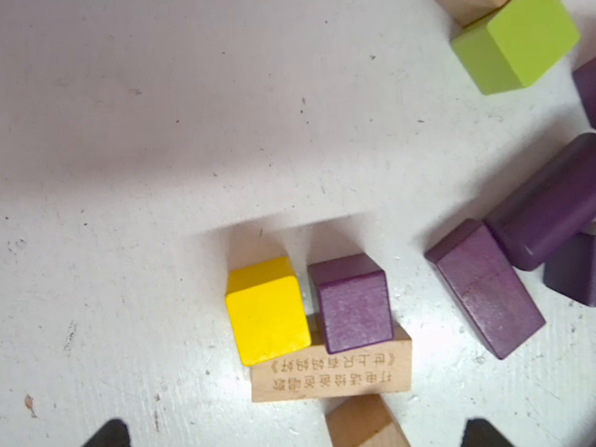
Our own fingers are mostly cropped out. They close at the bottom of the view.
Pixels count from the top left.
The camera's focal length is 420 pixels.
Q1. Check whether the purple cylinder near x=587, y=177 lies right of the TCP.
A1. Yes

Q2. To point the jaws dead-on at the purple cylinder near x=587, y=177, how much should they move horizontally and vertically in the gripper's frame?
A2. Right: 123 mm and up: 21 mm

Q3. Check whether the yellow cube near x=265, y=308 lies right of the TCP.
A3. No

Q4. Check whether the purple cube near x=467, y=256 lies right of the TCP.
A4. Yes

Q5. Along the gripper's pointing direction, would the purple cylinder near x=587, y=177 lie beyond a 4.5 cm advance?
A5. Yes

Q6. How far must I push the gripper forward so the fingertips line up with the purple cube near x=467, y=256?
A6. 95 mm

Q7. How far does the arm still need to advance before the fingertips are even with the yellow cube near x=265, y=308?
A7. 67 mm

